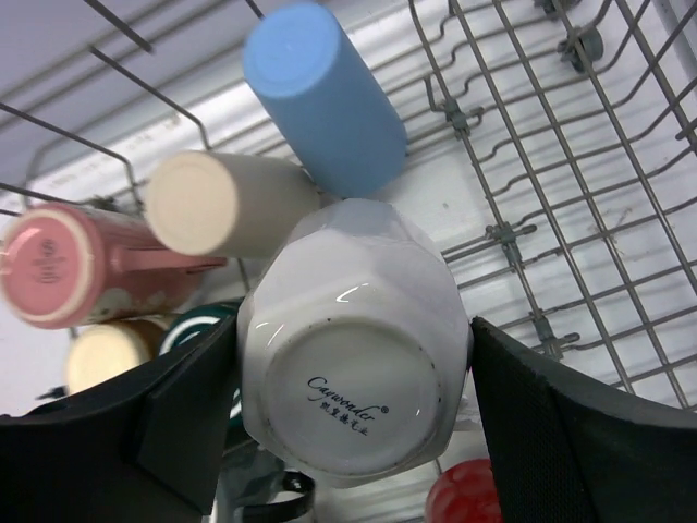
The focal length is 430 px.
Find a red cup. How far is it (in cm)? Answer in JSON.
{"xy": [463, 496], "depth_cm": 26.5}
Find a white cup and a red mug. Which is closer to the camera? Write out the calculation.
White cup: at (233, 206), depth ≈ 23.9 cm
Red mug: at (78, 266), depth ≈ 27.2 cm
Compare the depths: 23.9 < 27.2
Closer to the camera: white cup
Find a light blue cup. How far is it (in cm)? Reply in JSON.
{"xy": [306, 71], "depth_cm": 23.1}
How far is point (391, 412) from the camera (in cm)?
11.1
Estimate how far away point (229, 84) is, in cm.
43.4
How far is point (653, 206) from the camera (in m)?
0.308
